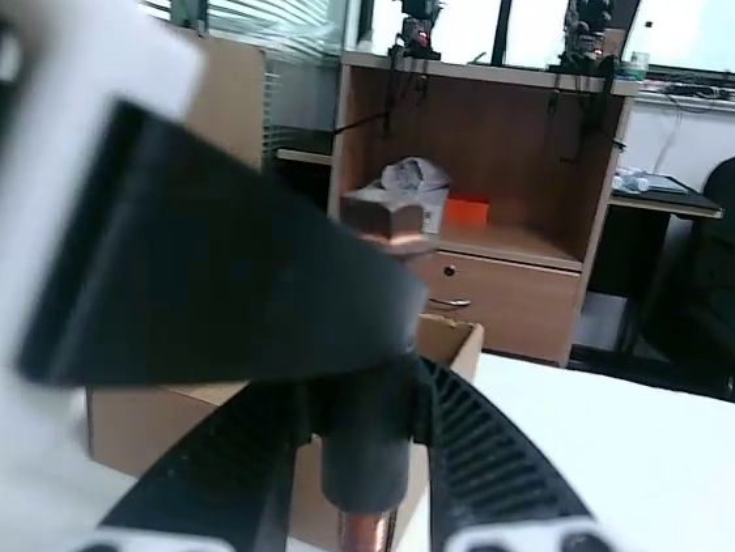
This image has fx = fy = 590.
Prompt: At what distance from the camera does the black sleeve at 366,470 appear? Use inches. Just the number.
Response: 4.9

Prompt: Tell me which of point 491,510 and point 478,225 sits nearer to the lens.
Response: point 491,510

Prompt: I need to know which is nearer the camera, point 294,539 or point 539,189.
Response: point 294,539

